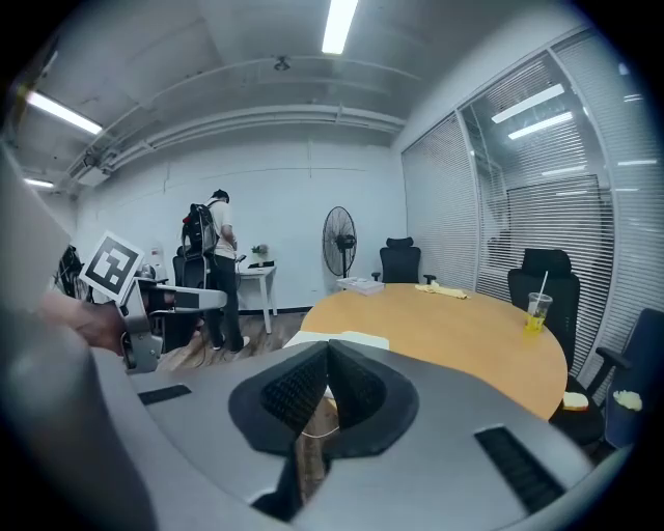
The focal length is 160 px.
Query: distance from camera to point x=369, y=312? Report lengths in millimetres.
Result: 614 mm
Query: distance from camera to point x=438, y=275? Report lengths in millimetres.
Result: 1576 mm
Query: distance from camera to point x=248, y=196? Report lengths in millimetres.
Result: 1972 mm
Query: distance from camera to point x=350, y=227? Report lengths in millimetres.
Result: 1768 mm
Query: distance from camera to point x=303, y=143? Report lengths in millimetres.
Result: 2008 mm
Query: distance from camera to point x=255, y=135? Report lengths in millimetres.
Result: 1866 mm
